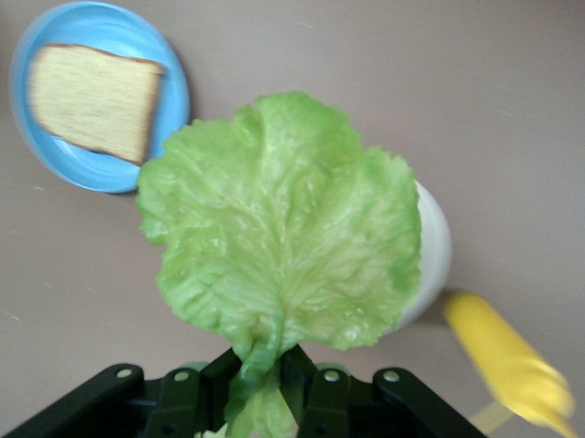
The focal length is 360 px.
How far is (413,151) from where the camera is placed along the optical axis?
38.3 centimetres

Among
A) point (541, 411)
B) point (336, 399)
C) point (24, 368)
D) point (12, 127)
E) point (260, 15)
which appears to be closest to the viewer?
point (336, 399)

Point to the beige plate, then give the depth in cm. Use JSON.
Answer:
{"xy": [434, 246], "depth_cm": 39.8}

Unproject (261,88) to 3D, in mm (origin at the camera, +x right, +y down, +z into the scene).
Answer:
(-36, -145, 389)

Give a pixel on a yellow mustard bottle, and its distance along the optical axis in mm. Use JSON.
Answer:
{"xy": [507, 360], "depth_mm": 267}

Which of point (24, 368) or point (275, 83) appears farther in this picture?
point (24, 368)

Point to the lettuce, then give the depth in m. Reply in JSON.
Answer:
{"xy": [283, 228], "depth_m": 0.127}

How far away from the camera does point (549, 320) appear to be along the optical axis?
15.91 inches

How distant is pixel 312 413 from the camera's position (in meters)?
0.09

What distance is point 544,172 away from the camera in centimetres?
37.2

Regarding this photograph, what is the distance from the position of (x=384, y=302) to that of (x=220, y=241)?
6.6 cm

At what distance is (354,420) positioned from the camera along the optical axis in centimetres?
10.3

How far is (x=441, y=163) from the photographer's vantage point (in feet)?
1.25

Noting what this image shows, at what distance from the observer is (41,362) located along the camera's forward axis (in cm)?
50.3

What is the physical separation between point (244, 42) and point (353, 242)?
32.9 centimetres

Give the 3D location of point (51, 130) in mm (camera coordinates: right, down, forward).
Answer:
(-278, -103, 401)

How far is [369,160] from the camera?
5.34 inches

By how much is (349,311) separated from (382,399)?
0.118ft

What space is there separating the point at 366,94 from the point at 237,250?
0.994 feet

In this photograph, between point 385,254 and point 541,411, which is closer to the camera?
point 385,254
